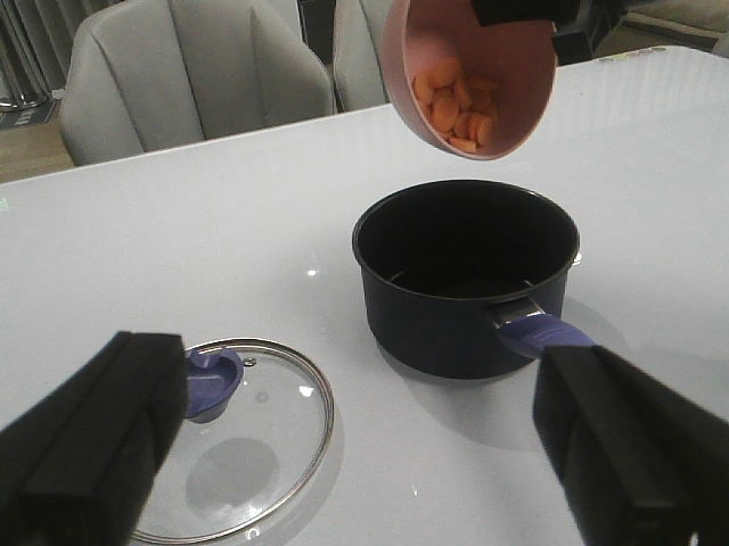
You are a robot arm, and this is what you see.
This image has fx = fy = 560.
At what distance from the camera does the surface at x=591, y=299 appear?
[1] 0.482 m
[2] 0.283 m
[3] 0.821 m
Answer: [1] 0.482 m
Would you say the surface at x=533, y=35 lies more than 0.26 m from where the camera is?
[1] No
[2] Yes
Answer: [2] Yes
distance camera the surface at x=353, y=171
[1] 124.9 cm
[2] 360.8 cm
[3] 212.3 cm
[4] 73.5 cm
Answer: [4] 73.5 cm
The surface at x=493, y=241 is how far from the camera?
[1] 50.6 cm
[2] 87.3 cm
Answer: [1] 50.6 cm
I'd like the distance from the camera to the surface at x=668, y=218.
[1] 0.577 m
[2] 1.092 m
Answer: [1] 0.577 m
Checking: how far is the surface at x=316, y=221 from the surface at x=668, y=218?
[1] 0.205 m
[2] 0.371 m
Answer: [2] 0.371 m
